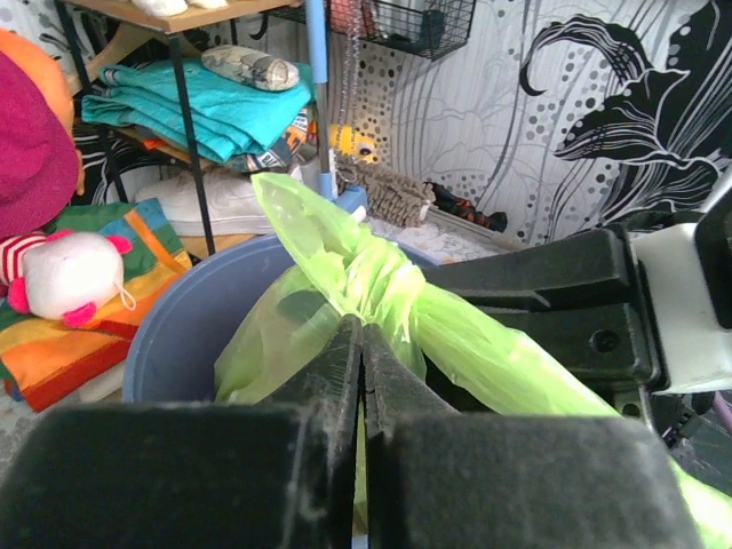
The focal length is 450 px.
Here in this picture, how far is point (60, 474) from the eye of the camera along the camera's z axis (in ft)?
0.102

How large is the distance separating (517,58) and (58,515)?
33.47 inches

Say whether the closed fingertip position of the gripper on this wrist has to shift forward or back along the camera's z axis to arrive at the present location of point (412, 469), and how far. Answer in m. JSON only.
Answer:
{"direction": "back", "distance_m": 0.116}

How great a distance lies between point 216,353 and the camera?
0.359 metres

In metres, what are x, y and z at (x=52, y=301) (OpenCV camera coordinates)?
(-0.393, 0.026, 0.550)

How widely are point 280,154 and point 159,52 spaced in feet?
0.932

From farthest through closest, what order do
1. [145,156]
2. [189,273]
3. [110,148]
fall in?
[145,156]
[110,148]
[189,273]

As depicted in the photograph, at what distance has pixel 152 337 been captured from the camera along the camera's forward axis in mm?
293

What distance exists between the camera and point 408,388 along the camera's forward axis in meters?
0.088

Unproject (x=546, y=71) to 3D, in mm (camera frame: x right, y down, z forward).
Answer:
(295, -343, 722)

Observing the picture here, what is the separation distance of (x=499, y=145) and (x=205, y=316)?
68.3 cm

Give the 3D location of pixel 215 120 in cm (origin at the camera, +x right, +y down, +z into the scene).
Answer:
(-19.1, -20.3, 56.0)

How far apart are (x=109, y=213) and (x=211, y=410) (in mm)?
747

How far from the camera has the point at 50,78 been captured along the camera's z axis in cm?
52.1

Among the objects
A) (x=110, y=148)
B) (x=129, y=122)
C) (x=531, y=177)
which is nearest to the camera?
(x=129, y=122)

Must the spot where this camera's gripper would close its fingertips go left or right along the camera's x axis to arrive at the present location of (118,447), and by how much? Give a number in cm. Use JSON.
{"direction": "left", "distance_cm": 1.6}

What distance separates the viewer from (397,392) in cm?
8.6

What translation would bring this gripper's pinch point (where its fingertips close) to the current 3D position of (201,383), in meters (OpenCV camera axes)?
(-0.127, 0.065, 0.198)

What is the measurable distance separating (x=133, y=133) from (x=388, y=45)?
402mm

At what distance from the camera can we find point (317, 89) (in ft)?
2.121

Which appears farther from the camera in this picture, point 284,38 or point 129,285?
point 284,38

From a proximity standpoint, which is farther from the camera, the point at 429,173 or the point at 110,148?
the point at 429,173

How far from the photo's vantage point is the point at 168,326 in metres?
0.311

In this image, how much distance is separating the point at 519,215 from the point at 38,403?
833 mm

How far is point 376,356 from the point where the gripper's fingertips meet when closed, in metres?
0.043

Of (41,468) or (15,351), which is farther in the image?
(15,351)

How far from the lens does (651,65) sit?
0.638m
